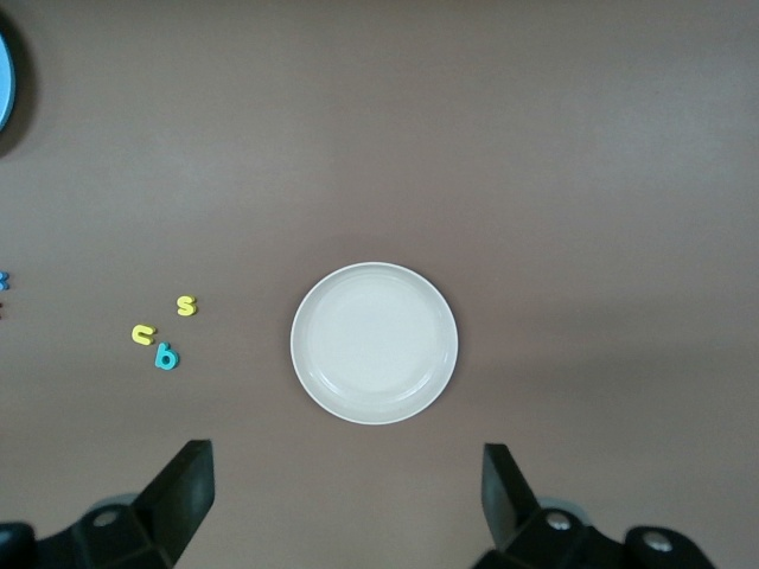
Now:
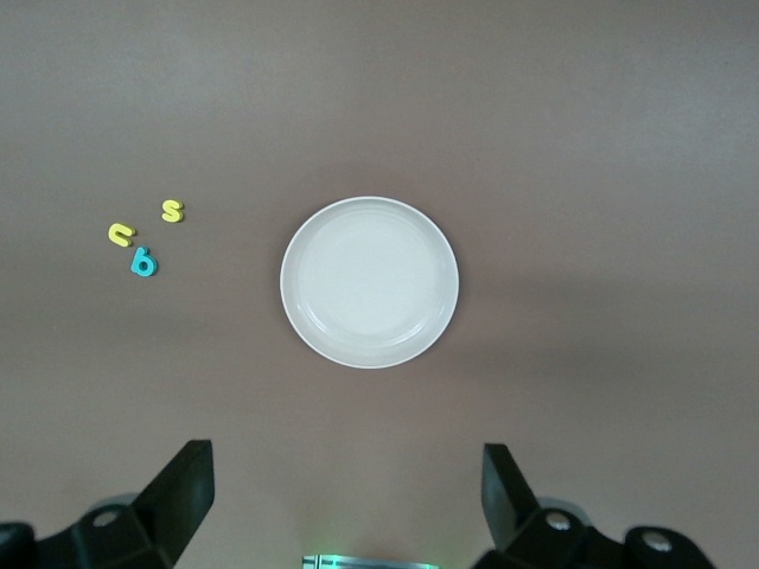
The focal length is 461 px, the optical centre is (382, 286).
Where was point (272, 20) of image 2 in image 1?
[252, 128]
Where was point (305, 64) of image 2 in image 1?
[285, 159]
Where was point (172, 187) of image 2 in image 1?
[184, 285]
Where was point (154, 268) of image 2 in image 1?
[176, 360]
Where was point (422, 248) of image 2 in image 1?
[417, 301]
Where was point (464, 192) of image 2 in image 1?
[446, 244]
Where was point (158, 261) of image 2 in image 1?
[178, 353]
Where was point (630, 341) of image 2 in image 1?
[634, 357]
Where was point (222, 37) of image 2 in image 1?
[211, 149]
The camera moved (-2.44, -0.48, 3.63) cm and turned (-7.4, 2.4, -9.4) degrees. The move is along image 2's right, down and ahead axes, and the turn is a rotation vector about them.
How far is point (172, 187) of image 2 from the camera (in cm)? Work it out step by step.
Match in image 1: (184, 285)
Lens distortion: small
Without the rotation = (184, 285) rotated by (7.4, -2.4, 9.4) degrees = (166, 190)
Parallax in x = 166 - 172 = -6 px, too small to triangulate
Estimated depth ~ 51.1 cm
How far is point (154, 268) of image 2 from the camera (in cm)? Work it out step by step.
Match in image 1: (176, 360)
Lens distortion: small
Without the rotation = (176, 360) rotated by (7.4, -2.4, 9.4) degrees = (149, 264)
Parallax in x = 149 - 154 = -5 px, too small to triangulate
Estimated depth ~ 53.2 cm
